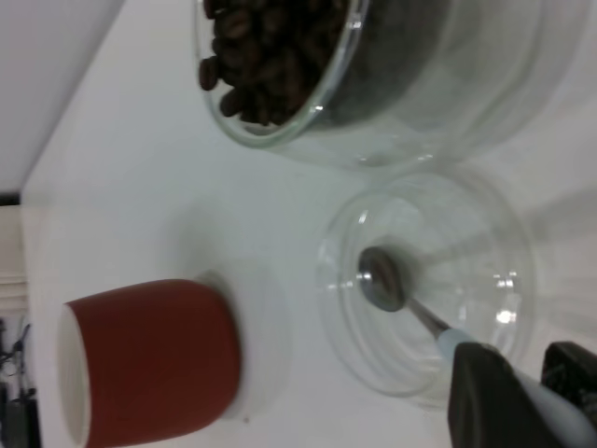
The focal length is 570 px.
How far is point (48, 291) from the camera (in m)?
0.765
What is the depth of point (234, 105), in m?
0.170
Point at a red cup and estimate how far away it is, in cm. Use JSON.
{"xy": [150, 352], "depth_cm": 29.8}
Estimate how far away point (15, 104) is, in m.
0.620
